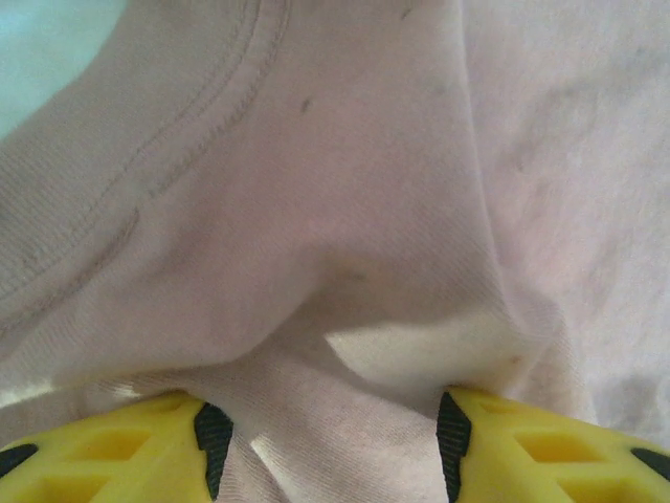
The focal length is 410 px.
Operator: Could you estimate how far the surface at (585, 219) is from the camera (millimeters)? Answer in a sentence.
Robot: It's about 111 millimeters away.
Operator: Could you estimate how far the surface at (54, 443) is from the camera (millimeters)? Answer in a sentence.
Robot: It's about 65 millimeters away.
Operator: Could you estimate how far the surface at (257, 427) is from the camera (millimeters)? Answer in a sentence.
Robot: It's about 90 millimeters away.
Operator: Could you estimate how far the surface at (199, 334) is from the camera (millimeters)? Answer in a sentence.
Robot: It's about 79 millimeters away.
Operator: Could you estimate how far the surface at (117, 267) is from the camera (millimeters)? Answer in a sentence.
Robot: It's about 78 millimeters away.
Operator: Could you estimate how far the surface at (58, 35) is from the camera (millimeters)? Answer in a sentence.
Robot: It's about 76 millimeters away.
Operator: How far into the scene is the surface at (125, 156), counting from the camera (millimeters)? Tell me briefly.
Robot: Approximately 77 millimeters.
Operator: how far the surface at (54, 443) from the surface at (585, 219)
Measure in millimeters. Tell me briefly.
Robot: Best guess: 129 millimeters.
